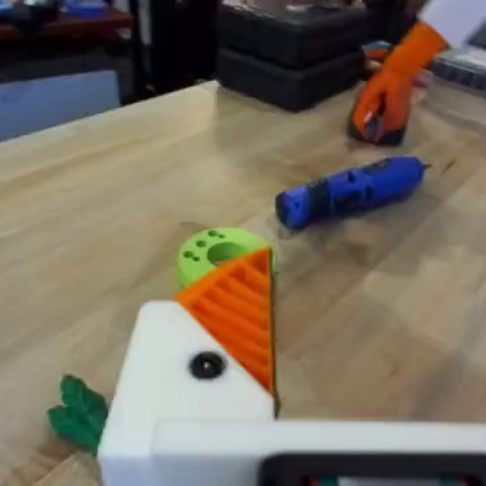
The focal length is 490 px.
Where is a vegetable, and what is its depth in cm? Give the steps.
Location: (80, 408)
Opposite edges: (68, 440), (90, 389)
Span in pixels = √((90 - 68)² + (440 - 389)²) = 56 px
Physical span ≈ 3.2 cm
Depth = focal length · physical span / span in pixels = 490 · 3.2 / 56 = 28.0 cm
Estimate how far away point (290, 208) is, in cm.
49.0
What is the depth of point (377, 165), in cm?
55.9
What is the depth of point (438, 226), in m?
0.550
